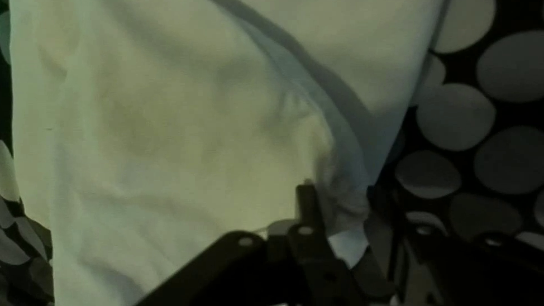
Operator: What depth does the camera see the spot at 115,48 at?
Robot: Around 18 cm.
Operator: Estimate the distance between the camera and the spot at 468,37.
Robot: Roughly 16 cm from the viewpoint.
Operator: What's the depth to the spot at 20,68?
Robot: Roughly 22 cm.
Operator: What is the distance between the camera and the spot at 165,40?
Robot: I'd estimate 18 cm.
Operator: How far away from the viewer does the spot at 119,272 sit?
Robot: 22 cm or so.
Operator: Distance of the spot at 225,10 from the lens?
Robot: Approximately 17 cm.
